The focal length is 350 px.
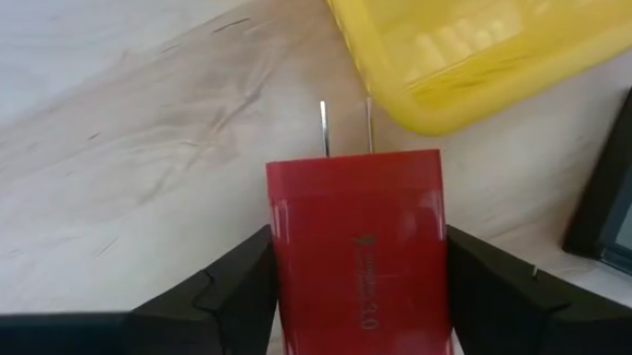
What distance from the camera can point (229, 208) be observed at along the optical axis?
0.115 meters

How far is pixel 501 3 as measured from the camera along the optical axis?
0.115m

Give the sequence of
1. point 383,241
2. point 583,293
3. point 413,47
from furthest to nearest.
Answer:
point 413,47, point 383,241, point 583,293

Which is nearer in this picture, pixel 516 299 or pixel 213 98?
pixel 516 299

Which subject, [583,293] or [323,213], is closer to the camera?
[583,293]

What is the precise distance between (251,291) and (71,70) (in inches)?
3.73

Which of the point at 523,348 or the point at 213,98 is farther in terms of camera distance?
the point at 213,98

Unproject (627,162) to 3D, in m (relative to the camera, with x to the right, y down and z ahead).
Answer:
(0.098, -0.005, 0.106)

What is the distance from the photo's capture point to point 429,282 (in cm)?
8.8

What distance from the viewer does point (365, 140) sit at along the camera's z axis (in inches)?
4.52

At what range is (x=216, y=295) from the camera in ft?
0.208

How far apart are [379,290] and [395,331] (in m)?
0.012

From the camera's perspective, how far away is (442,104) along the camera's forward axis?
6.0 cm

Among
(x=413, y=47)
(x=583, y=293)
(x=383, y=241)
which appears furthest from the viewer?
(x=413, y=47)

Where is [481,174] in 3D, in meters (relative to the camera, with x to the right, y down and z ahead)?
(0.056, -0.001, 0.116)

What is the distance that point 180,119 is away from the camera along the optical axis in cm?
11.5

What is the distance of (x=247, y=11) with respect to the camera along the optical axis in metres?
0.115

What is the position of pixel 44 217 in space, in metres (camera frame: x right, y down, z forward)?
(-0.086, 0.013, 0.114)

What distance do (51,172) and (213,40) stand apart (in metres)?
0.066

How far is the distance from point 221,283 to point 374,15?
0.094 meters

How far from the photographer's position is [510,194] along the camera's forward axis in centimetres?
11.6

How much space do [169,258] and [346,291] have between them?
2.37 inches
